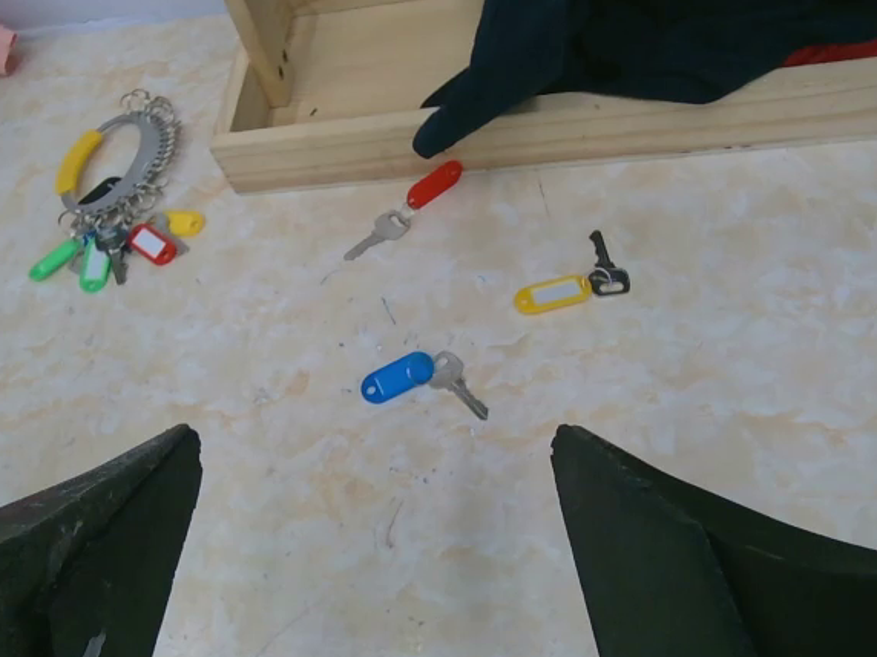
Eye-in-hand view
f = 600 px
Question: If you slide a sheet of paper down over the printed photo from its top edge, which of the red plastic tag at column 445, row 176 or the small blue-capped key at column 407, row 372 gets hidden first?
Answer: the red plastic tag

Question: Trimming the picture strip by strip from its top, does the red plastic tag at column 445, row 176 survive longer than the small blue-capped key at column 407, row 372?
Answer: no

